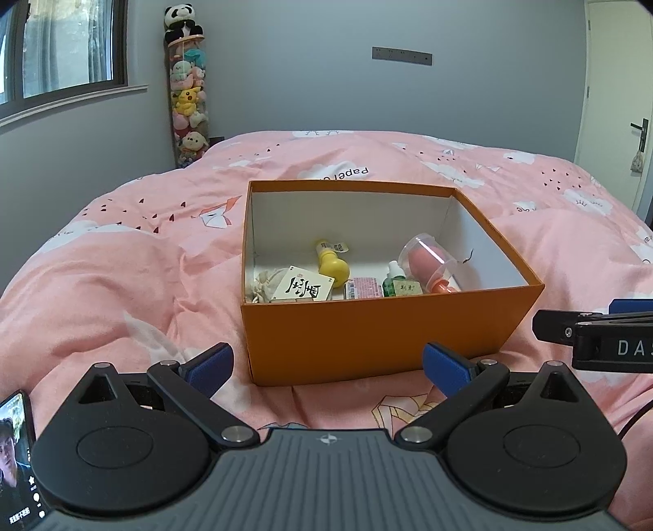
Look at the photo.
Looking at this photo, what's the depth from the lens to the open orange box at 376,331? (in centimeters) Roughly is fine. 24 centimeters
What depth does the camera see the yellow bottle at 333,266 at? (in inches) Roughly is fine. 15 inches
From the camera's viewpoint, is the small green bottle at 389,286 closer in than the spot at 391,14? yep
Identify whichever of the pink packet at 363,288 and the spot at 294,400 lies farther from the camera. the pink packet at 363,288
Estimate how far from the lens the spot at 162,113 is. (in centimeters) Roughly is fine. 165 centimeters
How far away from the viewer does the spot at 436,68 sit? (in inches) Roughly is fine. 66 inches
